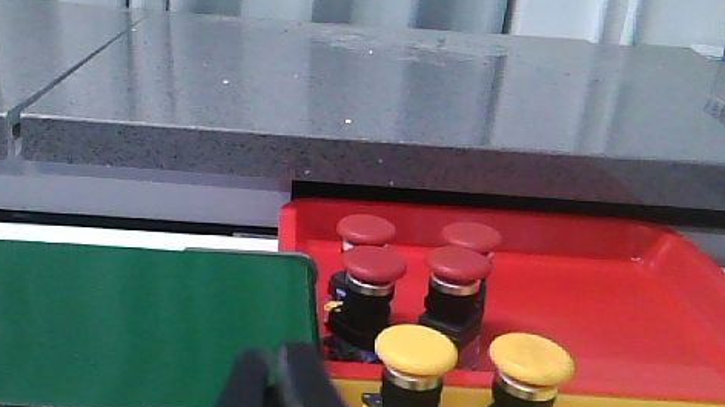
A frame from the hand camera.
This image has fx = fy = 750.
Going by the photo, to move the red tray located at x=652, y=320 to where the red button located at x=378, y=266 is, would you go right or left?
(A) right
(B) left
Answer:
(B) left
Is the width of the red button smaller than 1.5 centimetres?
(A) Yes
(B) No
Answer:
(B) No
